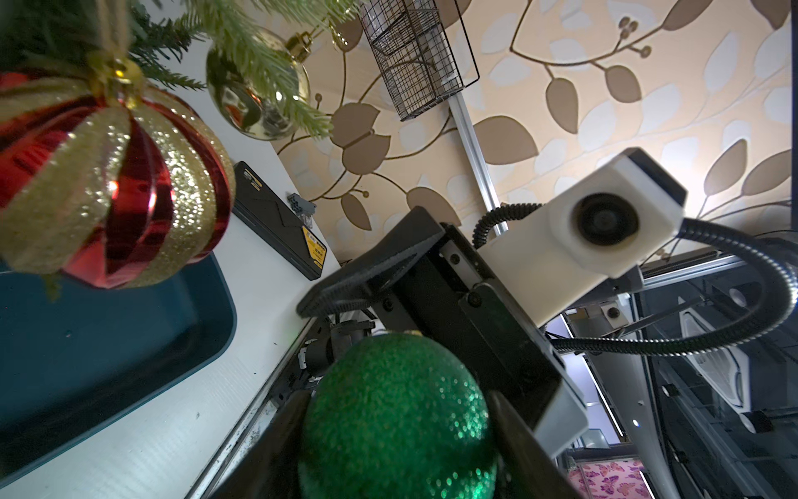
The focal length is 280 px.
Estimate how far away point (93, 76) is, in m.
0.079
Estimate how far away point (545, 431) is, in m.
0.111
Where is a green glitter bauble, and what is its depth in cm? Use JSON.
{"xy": [397, 437], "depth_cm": 6.6}
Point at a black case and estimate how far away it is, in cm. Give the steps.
Pixel: (262, 210)
Endpoints: (260, 237), (290, 208)
Span in pixels = sqrt((290 - 260)^2 + (237 - 208)^2) = 42 px
Physical span ≈ 8.4 cm
Depth = focal length * physical span / span in pixels = 280 * 8.4 / 42 = 56.0 cm
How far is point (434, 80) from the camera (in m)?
0.551
